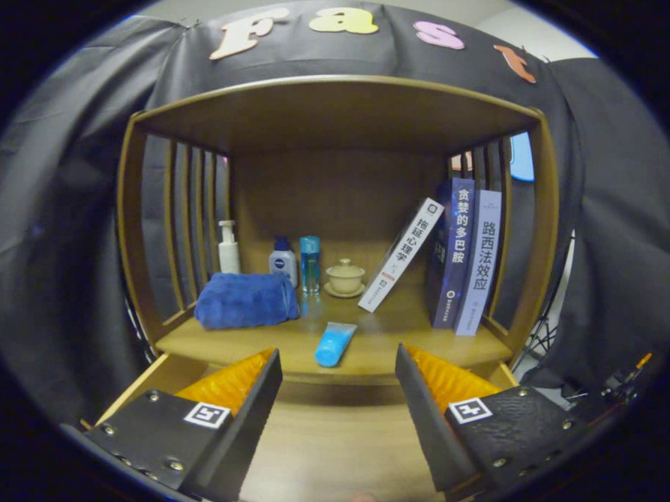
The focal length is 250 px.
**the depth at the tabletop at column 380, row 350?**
0.305 m

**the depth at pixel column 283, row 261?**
0.527 m

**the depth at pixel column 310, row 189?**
0.550 m

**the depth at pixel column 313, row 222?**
0.565 m

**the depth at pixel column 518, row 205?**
0.582 m

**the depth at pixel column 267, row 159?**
0.536 m

